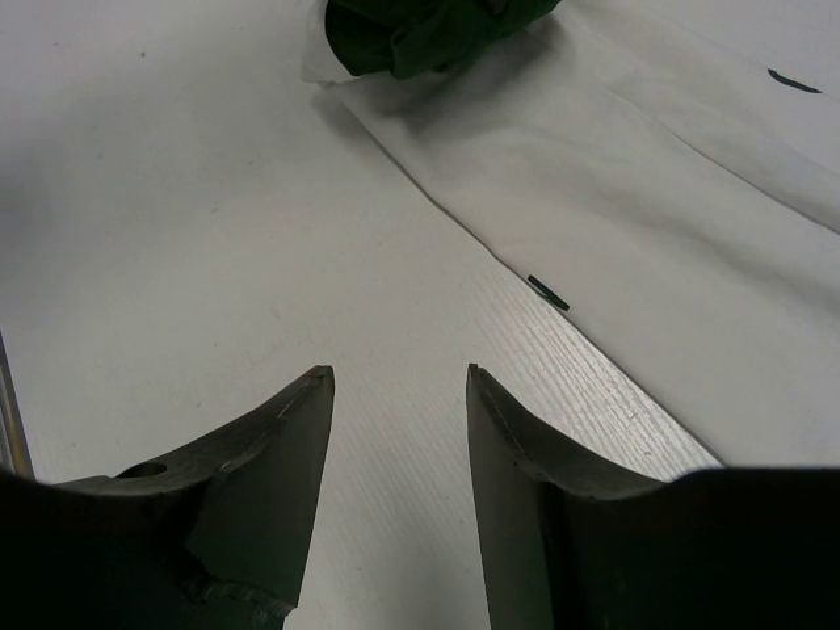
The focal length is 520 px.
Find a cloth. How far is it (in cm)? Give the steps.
Location: (631, 164)
Opposite edges: (563, 300), (767, 72)
Apparent size = √((767 - 563)² + (300 - 72)²) = 306 px
Actual size ≈ 17.9 cm
Depth = focal length × actual size / apparent size = 520 × 17.9 / 306 = 30.4 cm
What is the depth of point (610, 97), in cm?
31.7
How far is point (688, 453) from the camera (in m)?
0.251
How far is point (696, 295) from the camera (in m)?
0.270
